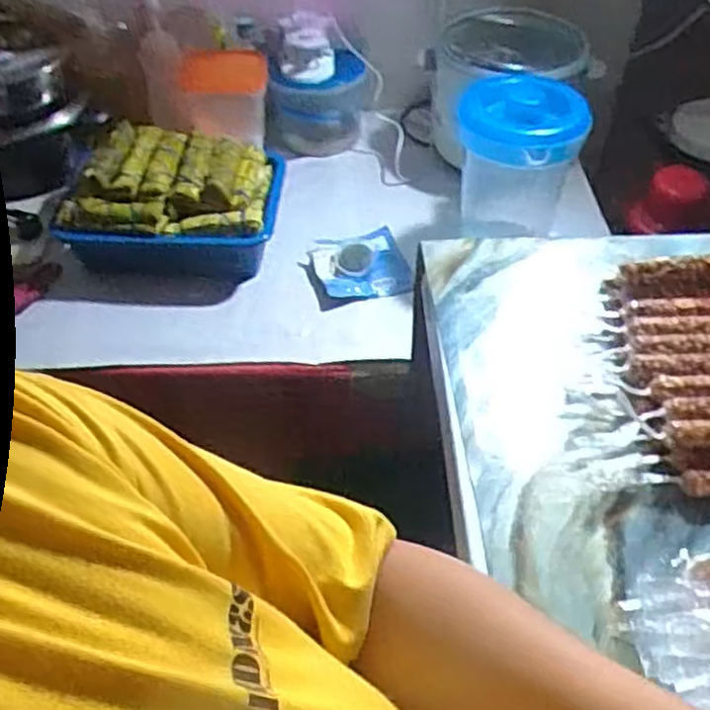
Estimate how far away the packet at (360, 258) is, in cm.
111.5
